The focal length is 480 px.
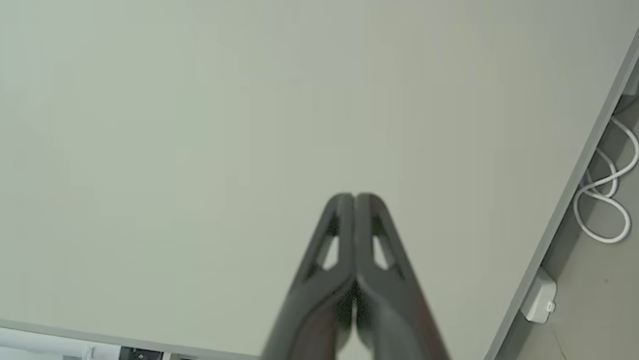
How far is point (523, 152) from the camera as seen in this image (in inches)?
29.00

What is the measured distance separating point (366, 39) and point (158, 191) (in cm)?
42.1

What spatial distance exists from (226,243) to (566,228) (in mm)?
643

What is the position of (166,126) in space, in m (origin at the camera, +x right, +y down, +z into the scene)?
(-0.233, -0.082, 0.746)

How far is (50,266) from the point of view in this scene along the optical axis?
35.19 inches

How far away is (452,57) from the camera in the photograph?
0.671 m

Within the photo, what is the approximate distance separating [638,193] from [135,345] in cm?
97.3

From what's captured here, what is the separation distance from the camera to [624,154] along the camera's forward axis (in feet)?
2.418

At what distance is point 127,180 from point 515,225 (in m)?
0.662

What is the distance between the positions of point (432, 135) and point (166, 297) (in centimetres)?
58.2

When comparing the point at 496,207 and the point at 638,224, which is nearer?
the point at 638,224

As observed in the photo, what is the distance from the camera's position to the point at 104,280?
903 mm

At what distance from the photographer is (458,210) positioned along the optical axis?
0.795 m

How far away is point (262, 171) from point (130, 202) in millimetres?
231

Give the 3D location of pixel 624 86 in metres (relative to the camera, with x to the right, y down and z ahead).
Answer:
(0.461, -0.141, 0.674)

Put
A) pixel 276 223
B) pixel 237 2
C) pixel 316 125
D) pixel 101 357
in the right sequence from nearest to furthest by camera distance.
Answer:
pixel 237 2
pixel 316 125
pixel 276 223
pixel 101 357

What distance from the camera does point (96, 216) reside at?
0.834 metres

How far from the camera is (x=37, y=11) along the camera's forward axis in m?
0.669

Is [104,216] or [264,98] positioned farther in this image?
[104,216]

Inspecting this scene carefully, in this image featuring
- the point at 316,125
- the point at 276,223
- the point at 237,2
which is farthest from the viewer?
the point at 276,223

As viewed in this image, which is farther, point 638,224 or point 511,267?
point 511,267

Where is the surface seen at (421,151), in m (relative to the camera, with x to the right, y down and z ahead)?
(0.162, -0.045, 0.746)

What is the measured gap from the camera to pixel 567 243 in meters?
0.863
